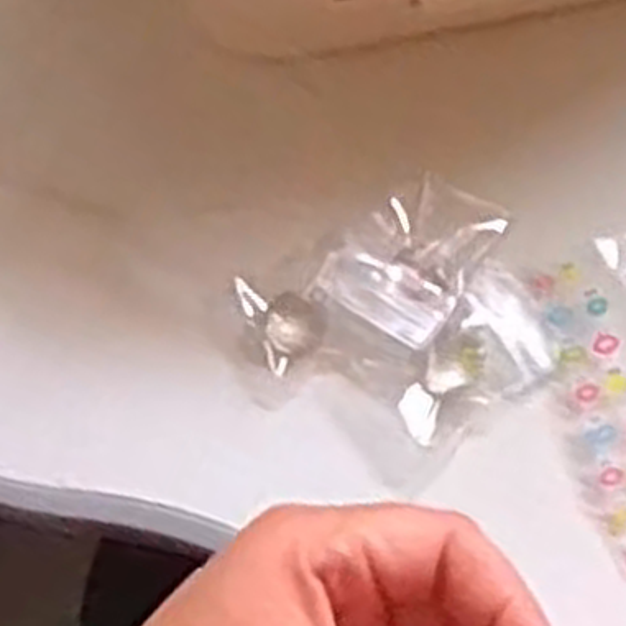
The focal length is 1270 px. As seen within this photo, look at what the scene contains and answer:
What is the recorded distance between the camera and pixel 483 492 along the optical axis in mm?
370

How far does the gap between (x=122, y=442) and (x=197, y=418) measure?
0.075 ft

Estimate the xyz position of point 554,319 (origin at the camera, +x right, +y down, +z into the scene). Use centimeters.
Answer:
(7.3, 0.2, 38.0)

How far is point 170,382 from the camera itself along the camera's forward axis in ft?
1.271

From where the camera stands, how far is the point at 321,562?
0.911ft

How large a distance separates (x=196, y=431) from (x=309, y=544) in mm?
109

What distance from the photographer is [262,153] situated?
1.332 feet

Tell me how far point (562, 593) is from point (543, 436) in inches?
1.76

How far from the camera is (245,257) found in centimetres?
39.4

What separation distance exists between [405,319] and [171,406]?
74 mm

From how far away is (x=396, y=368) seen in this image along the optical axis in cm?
37.9

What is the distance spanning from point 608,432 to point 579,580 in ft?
0.141

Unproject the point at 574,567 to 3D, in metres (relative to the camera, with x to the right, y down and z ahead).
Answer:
(0.075, 0.073, 0.363)

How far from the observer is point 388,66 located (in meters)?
0.411

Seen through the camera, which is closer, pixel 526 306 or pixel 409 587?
pixel 409 587

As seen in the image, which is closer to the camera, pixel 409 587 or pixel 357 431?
pixel 409 587

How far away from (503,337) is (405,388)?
0.109 feet

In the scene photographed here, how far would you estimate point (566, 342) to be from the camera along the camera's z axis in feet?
1.238

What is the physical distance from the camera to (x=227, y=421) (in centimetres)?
38.3

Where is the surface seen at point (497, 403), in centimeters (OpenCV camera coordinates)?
(5.5, 2.7, 37.5)
